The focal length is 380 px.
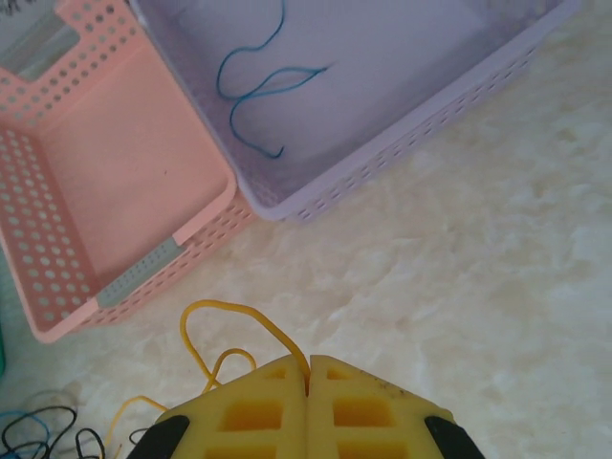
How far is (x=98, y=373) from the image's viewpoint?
1.210ft

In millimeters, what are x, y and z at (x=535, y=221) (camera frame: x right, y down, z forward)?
(176, -9, 286)

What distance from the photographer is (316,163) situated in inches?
13.58

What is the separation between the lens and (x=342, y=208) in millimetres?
332

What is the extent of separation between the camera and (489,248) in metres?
0.29

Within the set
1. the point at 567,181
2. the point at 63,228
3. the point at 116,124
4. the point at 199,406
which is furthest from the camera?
the point at 116,124

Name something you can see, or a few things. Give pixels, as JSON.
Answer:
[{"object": "blue strand", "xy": [247, 94]}, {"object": "thin yellow cable", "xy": [225, 307]}]

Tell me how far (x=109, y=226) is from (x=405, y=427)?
40.6cm

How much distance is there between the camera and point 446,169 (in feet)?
1.03

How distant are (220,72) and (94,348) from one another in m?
0.31

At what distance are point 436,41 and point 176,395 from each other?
39.7cm

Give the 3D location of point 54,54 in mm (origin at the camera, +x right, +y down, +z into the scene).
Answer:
(-267, -190, 393)

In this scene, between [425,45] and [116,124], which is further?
[116,124]

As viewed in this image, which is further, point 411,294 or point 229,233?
point 229,233

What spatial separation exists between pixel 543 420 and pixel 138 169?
0.42m

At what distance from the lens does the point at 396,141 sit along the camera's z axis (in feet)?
0.81

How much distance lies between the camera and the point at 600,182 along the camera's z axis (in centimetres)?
27.9

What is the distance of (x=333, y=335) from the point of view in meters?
0.31
